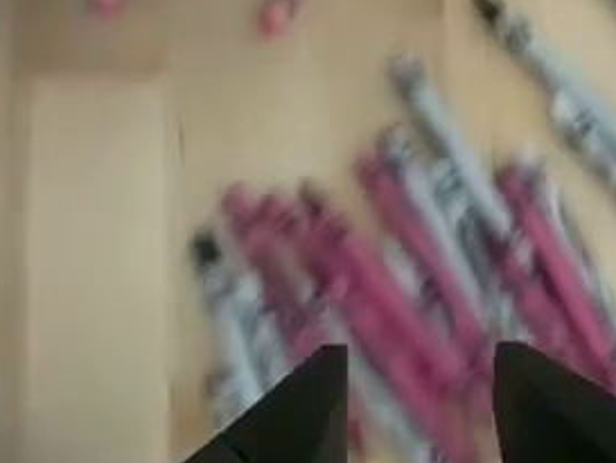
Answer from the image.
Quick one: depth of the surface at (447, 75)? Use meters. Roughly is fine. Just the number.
0.24
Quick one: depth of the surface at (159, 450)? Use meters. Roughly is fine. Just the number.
0.22
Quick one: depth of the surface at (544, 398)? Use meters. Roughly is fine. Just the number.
0.08
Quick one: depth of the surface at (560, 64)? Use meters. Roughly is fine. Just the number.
0.24
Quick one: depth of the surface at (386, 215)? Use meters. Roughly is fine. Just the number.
0.23
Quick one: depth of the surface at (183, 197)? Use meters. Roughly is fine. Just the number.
0.23
